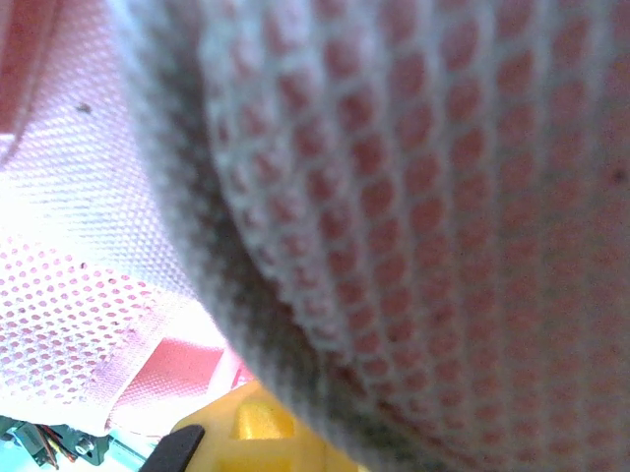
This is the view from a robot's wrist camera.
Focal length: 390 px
1. Estimate the distance from the camera to the spot at pixel (279, 422).
a: 201 millimetres
b: 66 millimetres
c: 351 millimetres
d: 115 millimetres
b
2. Find the distance between the spot at pixel (243, 311) and the camera.
a: 75 millimetres
b: 148 millimetres
a
3. Please give distance of the spot at pixel (416, 384) from the spot at pixel (424, 404).
4 millimetres
4. So how far away from us is the spot at pixel (416, 384) in this picture?
a: 28 millimetres
b: 72 millimetres
c: 116 millimetres
d: 45 millimetres
b
5. At what distance from the camera does the spot at pixel (424, 404) appear?
a: 46 millimetres
b: 72 millimetres
b
